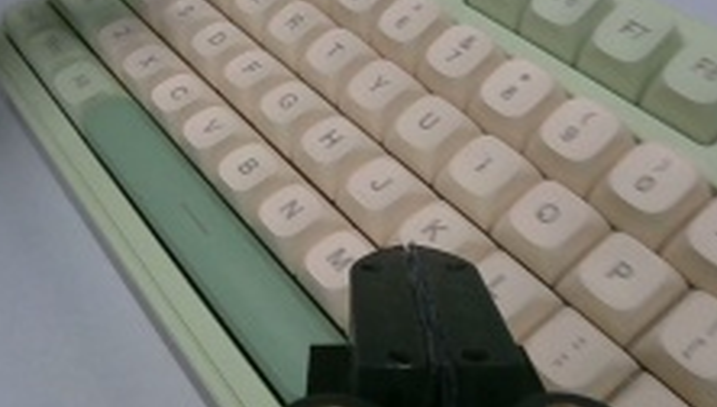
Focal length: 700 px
Question: Work out whether the surface at (515, 159) or the surface at (121, 308) is the more distant one.
Answer: surface at (121, 308)

Question: the surface at (696, 11) or the surface at (508, 285) nearer to camera
Answer: surface at (508, 285)

Question: At which pixel can you see the keyboard, and how far away, in cm?
Answer: (566, 114), 15.6 centimetres

